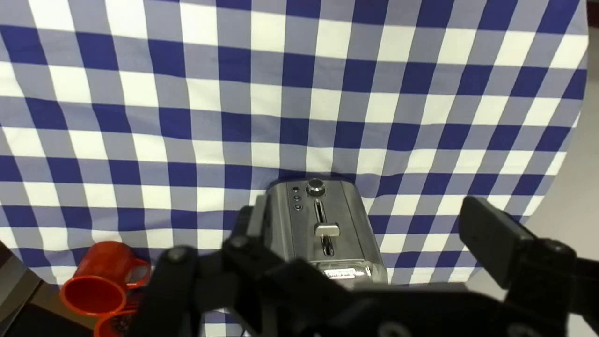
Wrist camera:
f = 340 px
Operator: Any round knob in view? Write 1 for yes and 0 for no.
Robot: 1
